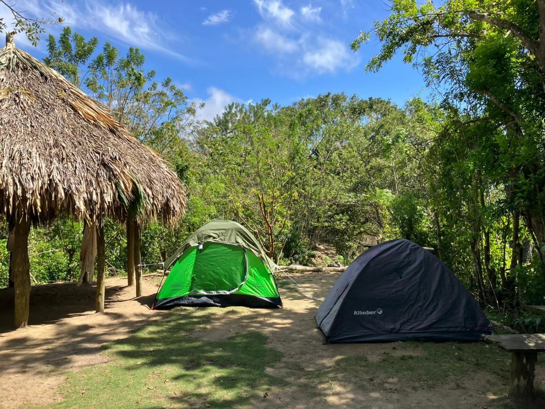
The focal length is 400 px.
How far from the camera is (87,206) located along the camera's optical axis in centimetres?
621

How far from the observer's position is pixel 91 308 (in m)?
7.69

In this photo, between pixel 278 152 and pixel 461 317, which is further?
pixel 278 152

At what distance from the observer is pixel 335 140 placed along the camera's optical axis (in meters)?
14.8

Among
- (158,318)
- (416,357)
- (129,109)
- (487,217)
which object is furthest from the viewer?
(129,109)

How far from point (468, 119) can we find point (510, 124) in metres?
1.01

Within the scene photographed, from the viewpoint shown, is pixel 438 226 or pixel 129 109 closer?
pixel 438 226

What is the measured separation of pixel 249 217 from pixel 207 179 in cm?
231

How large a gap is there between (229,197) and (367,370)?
8410 mm

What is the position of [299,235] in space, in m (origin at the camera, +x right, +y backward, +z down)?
(0.95, -14.29, 1.10)

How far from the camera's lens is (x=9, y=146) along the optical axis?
5.77 metres

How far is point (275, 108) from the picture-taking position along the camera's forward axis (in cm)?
2761

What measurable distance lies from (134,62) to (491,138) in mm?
16780

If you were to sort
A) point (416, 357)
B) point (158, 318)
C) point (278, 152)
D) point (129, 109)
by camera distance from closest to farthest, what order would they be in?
point (416, 357)
point (158, 318)
point (278, 152)
point (129, 109)

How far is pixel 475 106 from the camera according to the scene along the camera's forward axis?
6.46 meters

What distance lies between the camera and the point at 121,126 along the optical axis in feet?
26.9

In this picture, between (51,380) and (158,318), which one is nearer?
(51,380)

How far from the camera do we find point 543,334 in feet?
12.7

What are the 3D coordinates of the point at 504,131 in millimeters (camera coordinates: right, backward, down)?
(3501, -6086, -1107)

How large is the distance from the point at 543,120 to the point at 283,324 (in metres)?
4.75

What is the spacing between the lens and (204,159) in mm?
17406

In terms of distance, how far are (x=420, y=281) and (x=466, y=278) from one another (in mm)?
2404

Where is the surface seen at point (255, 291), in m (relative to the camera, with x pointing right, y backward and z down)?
(-0.33, -7.71, 1.66)
